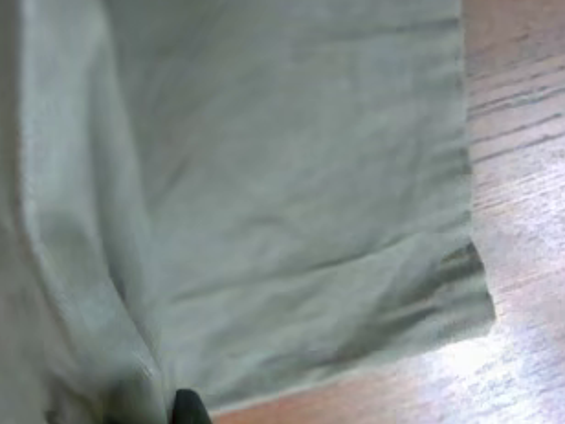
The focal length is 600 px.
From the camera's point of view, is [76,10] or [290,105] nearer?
[76,10]

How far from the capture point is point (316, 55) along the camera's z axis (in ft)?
0.85

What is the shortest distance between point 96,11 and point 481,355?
0.25 meters

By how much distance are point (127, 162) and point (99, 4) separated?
64 mm

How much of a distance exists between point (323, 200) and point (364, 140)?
0.03m

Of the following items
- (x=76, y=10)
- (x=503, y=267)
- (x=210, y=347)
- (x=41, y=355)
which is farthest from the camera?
(x=503, y=267)

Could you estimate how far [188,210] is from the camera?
259mm

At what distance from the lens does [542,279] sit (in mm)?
323

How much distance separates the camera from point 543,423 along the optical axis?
0.35 m

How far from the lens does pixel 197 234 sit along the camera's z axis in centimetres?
26.3

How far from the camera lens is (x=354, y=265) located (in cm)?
29.0

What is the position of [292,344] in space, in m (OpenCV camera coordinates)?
(0.004, 0.063, 0.292)

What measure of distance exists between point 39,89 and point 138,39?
0.04 meters

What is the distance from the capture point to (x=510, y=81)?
0.943 feet

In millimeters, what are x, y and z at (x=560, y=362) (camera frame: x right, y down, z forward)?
(141, 79, 342)

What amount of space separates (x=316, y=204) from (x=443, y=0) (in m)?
0.10

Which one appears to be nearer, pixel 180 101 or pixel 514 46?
pixel 180 101

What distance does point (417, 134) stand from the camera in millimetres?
281

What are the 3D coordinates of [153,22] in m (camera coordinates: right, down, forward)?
(-0.052, -0.076, 0.234)

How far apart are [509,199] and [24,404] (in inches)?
9.63

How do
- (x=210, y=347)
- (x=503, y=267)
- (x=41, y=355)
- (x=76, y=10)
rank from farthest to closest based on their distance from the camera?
(x=503, y=267) → (x=210, y=347) → (x=41, y=355) → (x=76, y=10)

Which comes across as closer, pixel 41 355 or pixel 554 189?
pixel 41 355

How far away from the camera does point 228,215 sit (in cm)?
26.5
